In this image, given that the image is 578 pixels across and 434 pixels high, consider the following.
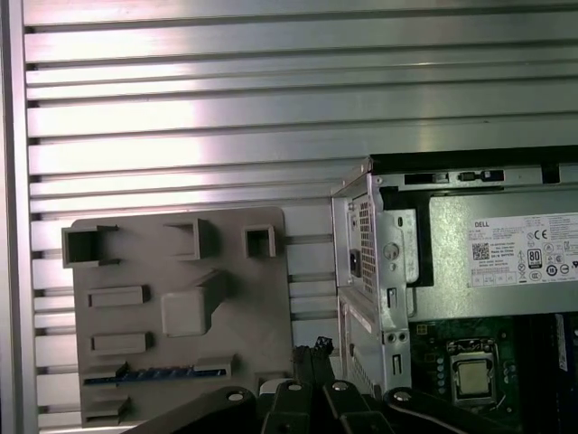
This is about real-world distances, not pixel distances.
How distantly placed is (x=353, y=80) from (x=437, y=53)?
97 mm

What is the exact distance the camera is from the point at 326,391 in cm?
11.1

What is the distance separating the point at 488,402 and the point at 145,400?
1.130 ft

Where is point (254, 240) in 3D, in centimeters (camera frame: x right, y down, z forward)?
(-3.3, 1.9, 35.6)

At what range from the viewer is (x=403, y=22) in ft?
1.26

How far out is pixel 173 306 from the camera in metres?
0.23

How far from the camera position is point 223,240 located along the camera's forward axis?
0.37 m

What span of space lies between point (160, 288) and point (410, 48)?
1.202ft

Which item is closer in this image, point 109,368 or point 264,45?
point 109,368

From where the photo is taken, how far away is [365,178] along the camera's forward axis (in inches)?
9.25

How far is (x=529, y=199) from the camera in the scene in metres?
0.22

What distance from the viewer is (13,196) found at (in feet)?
1.22

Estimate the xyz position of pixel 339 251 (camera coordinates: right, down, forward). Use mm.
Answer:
(52, 30, 365)

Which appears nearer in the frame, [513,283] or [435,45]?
[513,283]

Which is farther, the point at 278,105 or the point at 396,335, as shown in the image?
the point at 278,105

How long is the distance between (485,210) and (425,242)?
0.05 metres

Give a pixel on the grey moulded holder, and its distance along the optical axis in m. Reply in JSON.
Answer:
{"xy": [245, 299], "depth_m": 0.367}

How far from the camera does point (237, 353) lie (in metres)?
0.36
